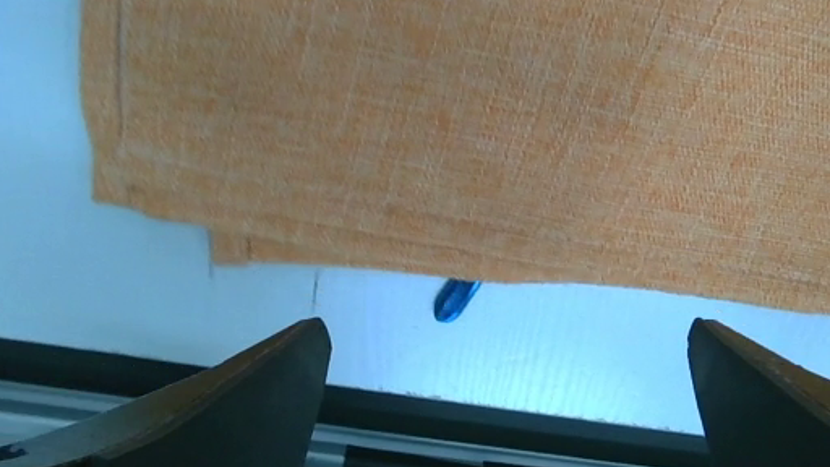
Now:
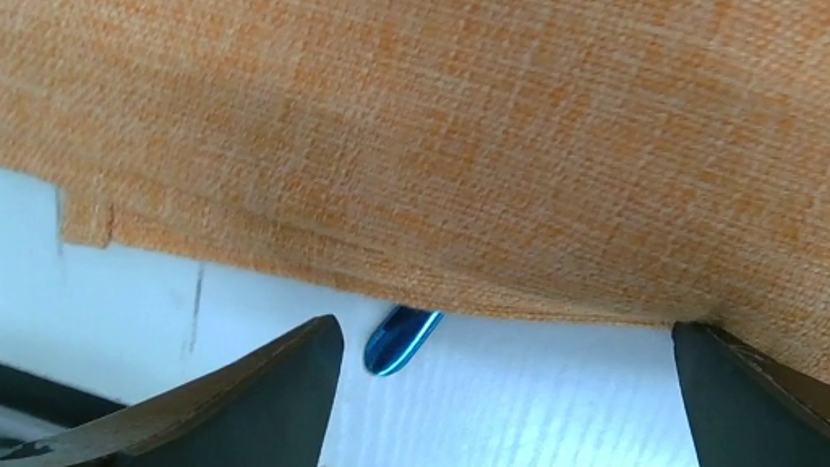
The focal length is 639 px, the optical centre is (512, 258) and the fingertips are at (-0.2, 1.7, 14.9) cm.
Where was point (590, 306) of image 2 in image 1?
[574, 265]
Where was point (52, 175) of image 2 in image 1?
[214, 223]
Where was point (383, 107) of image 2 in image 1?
[444, 161]
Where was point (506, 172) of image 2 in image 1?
[521, 191]
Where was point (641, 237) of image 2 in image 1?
[601, 219]
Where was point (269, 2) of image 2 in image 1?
[366, 103]
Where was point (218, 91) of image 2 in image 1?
[335, 160]
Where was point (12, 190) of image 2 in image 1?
[170, 235]
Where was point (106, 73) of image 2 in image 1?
[264, 156]
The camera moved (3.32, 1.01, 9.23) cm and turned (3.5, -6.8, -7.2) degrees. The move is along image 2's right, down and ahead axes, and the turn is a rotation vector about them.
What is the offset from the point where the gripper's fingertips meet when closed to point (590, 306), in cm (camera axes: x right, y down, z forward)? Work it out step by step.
Same point in image 1: (574, 265)
Lens distortion: small
With the camera's turn undone = (574, 265) rotated by (-3.5, 6.8, 7.2) degrees = (648, 317)
Disparity in x = 648 - 590 = 58 px
Pixels from centre = 648 - 512 = 136 px
Depth = (focal length · move right - pixels from centre · move ahead) / disparity = (639 · 3.32 - 136 · 9.23) / 58 = (2121.48 - 1255.28) / 58 = 866.2 / 58 = 14.9 cm
Right of the camera = (x - centre x) · depth / focal length = (590 - 512) · 14.9 / 639 = 1.8 cm
Down from the camera = (y - centre y) · depth / focal length = (306 - 258) · 14.9 / 639 = 1.1 cm
From the fingertips = (right, down, depth) - fingertips = (1.8, 1.1, 14.9) - (-0.2, 1.7, 14.9) = (2.0, -0.6, 0.0) cm
Is that point where the fingertips would close? yes
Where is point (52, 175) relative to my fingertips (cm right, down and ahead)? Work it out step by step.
Same point in image 1: (214, 223)
Lens distortion: small
With the camera's turn undone = (214, 223) rotated by (-3.5, 6.8, 7.2) degrees = (306, 232)
Disparity in x = 306 - 52 = 254 px
Pixels from centre = 306 - 512 = -206 px
Depth = (focal length · move right - pixels from centre · move ahead) / disparity = (639 · 3.32 - (-206) · 9.23) / 254 = (2121.48 - (-1901.38)) / 254 = 4022.86 / 254 = 15.8 cm
Right of the camera ≈ -11.6 cm
Down from the camera ≈ -2.1 cm
From the fingertips = (right, down, depth) - fingertips = (-11.6, -2.1, 15.8) - (-0.2, 1.7, 14.9) = (-11.4, -3.8, 0.9) cm
Is that point where the fingertips would close? no
